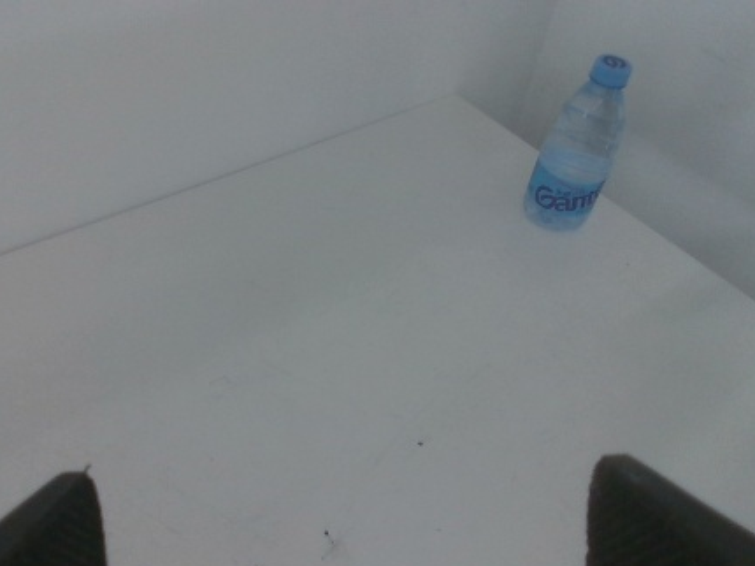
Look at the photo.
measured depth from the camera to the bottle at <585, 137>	68.9 cm
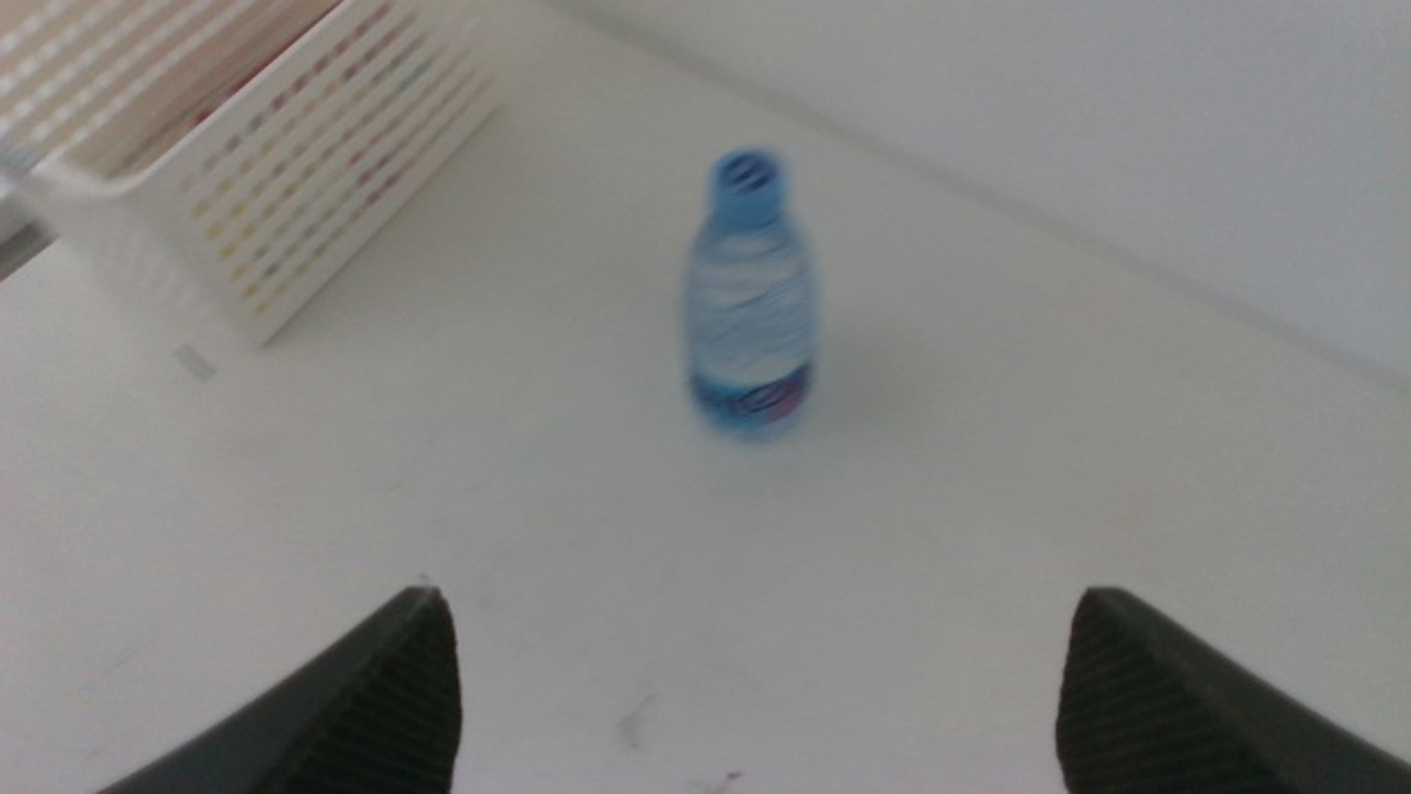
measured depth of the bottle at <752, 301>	43.5 cm
